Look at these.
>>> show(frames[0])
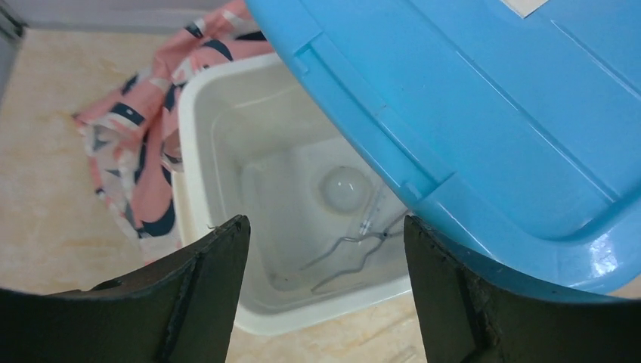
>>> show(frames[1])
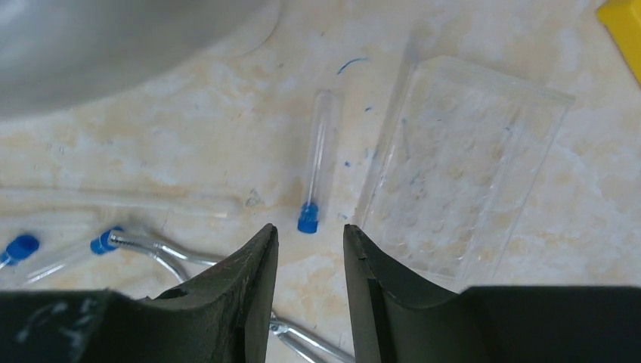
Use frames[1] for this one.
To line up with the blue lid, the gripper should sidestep left.
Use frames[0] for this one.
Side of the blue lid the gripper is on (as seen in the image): left
